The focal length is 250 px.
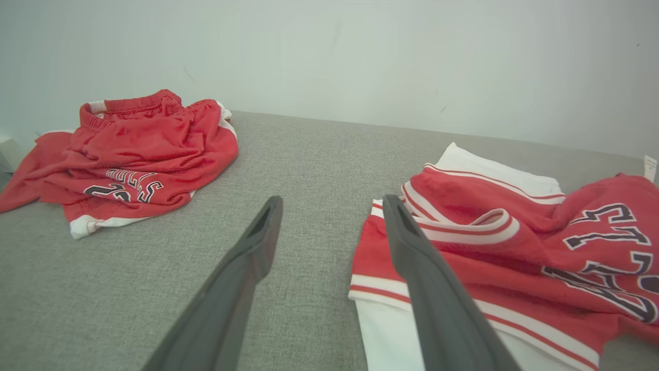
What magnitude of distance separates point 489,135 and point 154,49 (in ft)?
2.576

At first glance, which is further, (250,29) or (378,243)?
(250,29)

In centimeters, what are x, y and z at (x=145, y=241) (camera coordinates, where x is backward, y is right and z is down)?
(-18.6, -14.3, 3.6)

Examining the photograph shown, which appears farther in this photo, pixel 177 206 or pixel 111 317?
pixel 177 206

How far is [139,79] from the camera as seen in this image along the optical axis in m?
0.531

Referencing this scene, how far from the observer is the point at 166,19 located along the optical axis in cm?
47.0

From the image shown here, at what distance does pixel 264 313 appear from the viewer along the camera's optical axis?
15.7 centimetres

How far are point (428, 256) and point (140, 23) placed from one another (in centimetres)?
68.0

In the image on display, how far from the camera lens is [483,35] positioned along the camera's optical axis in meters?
0.482

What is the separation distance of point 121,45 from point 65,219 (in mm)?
497

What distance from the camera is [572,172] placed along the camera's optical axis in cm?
33.8

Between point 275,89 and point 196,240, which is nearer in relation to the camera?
point 196,240

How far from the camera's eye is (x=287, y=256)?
0.613ft

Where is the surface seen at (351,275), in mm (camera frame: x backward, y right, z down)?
(-180, 16, 58)

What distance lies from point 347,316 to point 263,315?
54 mm

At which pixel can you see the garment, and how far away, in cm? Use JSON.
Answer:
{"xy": [489, 242], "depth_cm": 17.5}

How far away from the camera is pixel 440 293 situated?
0.064 m

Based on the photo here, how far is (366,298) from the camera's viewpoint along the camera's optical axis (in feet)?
0.536
